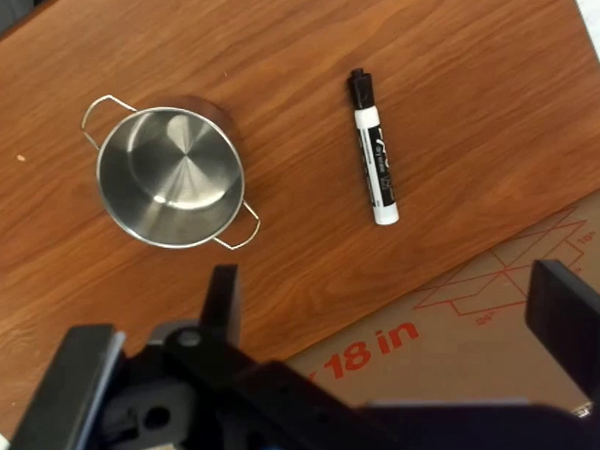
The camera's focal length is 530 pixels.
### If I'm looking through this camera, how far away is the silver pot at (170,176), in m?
Approx. 0.415 meters

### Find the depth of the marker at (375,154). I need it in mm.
Approx. 409 millimeters

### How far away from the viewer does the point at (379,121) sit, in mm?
Approx. 410 millimeters

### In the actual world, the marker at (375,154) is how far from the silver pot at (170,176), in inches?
Approx. 6.3 inches

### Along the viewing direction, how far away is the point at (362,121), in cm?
Approx. 40.0 centimeters

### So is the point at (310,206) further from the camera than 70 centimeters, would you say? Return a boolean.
False

